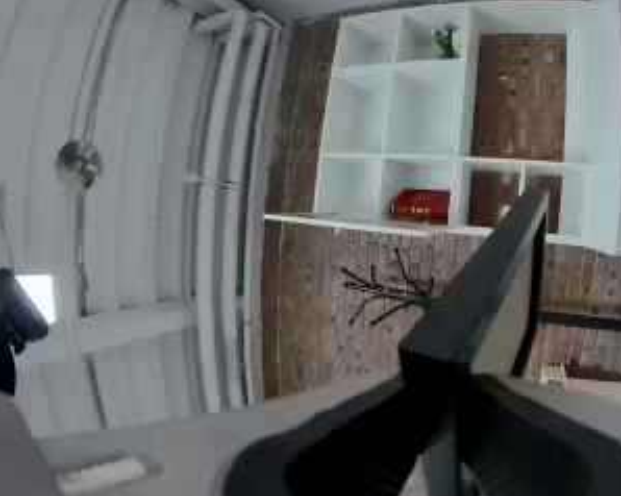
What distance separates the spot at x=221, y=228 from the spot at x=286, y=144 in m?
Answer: Close to 0.68 m.
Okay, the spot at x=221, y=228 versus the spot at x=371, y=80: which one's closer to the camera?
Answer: I'd say the spot at x=371, y=80.
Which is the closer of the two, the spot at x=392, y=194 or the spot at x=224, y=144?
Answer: The spot at x=392, y=194 sits closer.
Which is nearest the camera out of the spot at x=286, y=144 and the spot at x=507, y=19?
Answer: It looks like the spot at x=507, y=19 is nearer.
